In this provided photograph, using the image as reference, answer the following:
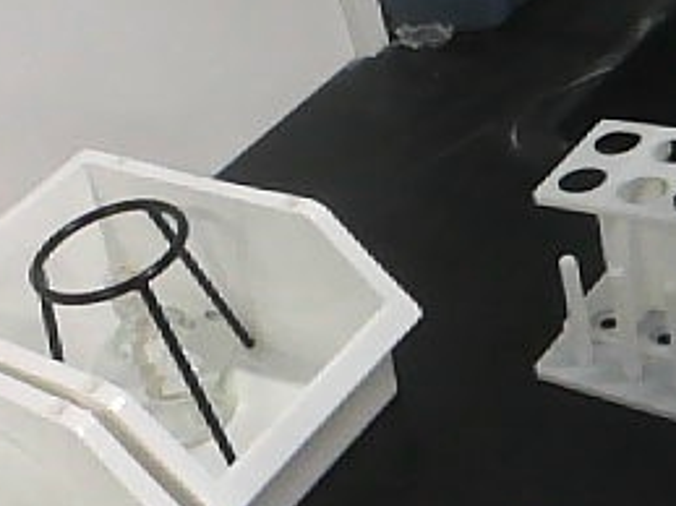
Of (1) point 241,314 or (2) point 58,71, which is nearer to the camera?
(1) point 241,314

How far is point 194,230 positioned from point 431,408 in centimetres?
16.4

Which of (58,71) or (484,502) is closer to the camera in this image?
(484,502)

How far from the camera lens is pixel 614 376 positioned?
2.086 ft

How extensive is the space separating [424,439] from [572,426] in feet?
0.25

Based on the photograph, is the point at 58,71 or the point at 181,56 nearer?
the point at 58,71

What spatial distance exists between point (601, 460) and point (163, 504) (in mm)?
208

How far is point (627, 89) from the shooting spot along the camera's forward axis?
904 mm

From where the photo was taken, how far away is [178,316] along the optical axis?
26.67 inches

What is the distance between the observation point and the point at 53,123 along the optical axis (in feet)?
2.67

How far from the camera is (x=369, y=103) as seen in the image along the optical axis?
37.00 inches

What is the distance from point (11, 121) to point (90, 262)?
10.7 centimetres

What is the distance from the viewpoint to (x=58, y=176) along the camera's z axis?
0.74 m

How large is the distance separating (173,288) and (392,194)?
202 mm

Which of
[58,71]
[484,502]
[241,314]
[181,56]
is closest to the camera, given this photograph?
[484,502]

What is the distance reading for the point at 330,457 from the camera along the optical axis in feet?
2.11

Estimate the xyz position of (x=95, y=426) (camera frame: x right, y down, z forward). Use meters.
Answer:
(-0.103, 0.075, 0.552)

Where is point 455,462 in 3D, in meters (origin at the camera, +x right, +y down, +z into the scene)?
(0.059, 0.104, 0.629)

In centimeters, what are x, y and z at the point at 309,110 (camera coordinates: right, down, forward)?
(-1.9, -10.5, 95.6)

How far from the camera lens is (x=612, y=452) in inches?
23.91

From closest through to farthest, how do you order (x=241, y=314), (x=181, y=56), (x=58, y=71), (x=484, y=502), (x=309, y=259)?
(x=484, y=502) → (x=309, y=259) → (x=241, y=314) → (x=58, y=71) → (x=181, y=56)

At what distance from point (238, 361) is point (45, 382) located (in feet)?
0.56

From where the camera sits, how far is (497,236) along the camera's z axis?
771 mm
